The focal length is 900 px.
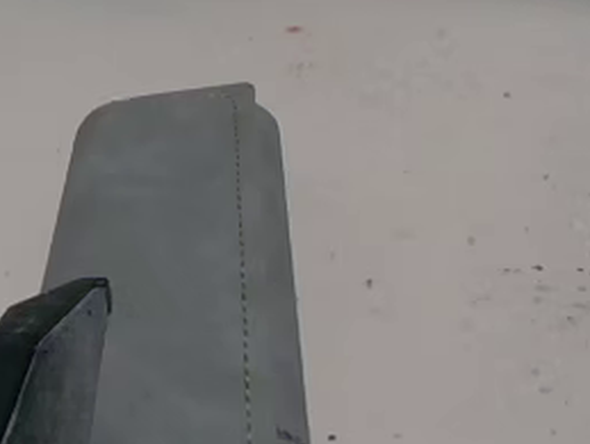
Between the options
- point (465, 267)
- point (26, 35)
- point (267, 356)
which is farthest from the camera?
point (26, 35)

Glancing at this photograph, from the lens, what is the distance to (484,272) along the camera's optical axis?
9.19 inches

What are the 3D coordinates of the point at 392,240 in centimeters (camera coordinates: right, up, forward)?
(2.7, -0.5, 24.7)

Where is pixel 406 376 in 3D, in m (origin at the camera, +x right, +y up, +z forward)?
(0.026, -0.035, 0.209)

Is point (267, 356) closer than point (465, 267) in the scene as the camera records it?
Yes

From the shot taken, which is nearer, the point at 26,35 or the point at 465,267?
the point at 465,267

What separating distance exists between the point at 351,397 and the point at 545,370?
0.147ft

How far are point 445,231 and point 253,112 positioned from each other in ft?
0.203

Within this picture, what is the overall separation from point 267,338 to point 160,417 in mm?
29

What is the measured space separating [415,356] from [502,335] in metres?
0.022

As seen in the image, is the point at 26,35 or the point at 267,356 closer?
the point at 267,356

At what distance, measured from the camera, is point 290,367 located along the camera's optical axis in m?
0.184

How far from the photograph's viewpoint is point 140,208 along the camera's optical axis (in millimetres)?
222

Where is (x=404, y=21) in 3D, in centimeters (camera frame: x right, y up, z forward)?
(4.2, 7.8, 34.8)

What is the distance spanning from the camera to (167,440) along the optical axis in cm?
16.7

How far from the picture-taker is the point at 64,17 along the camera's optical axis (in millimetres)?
378

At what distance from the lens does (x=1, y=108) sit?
1.055ft

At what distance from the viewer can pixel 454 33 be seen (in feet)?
1.107

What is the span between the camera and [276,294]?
0.200 meters

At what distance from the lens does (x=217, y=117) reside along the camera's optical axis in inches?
9.80

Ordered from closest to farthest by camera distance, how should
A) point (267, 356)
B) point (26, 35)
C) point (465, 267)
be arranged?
point (267, 356), point (465, 267), point (26, 35)

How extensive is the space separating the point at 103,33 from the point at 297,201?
5.70 inches

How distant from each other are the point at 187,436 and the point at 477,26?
22.4 cm
